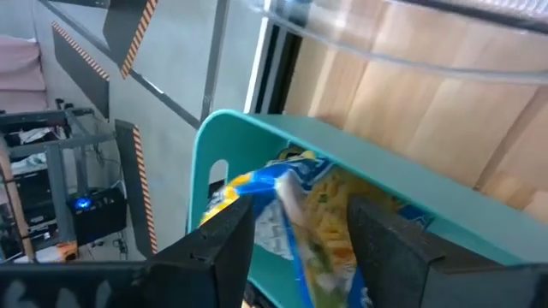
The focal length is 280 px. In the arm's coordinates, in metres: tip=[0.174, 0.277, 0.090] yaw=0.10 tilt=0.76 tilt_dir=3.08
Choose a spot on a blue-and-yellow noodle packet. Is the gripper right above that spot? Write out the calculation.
Blue-and-yellow noodle packet: pixel (294, 208)
Spot straight below the gripper: (302, 204)
Offset right in the picture ≈ -0.001 m
Offset up in the picture ≈ 0.000 m
Picture right, in the arm's axes = (cos(yaw), sin(yaw)) = (cos(0.10), sin(0.10)) = (0.995, 0.100)
Picture up, in the arm's axes = (-sin(yaw), cos(yaw)) = (-0.100, 0.995)
Move = offset right × picture right + offset up × picture up = -0.001 × (0.995, 0.100) + 0.000 × (-0.100, 0.995) = (-0.001, 0.000) m
New position = tip + move = (0.174, 0.277) + (-0.001, 0.000) = (0.173, 0.277) m
Length of the move = √((-0.001)² + 0.000²) = 0.001 m
Lined up (within 0.02 m)? 0.001 < 0.02, so yes
